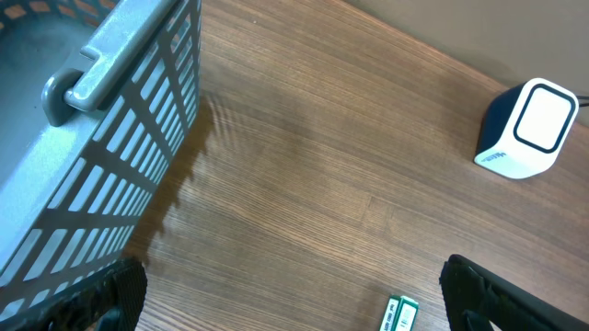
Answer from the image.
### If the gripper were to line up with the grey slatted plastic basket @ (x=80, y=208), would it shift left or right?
Left

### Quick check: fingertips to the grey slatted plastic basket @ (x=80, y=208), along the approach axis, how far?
5.6 cm

